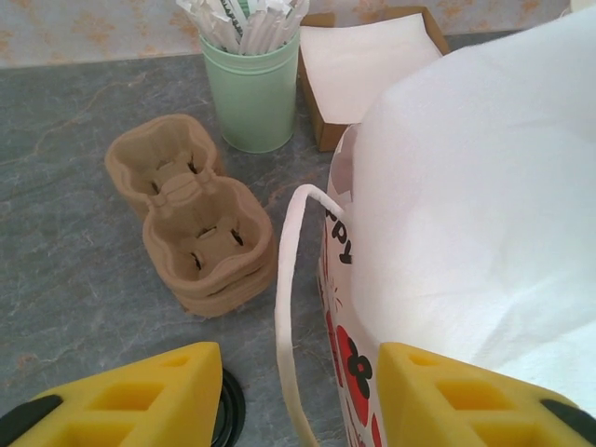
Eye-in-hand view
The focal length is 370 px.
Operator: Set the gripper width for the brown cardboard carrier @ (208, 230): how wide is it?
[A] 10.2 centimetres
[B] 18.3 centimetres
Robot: [A] 10.2 centimetres
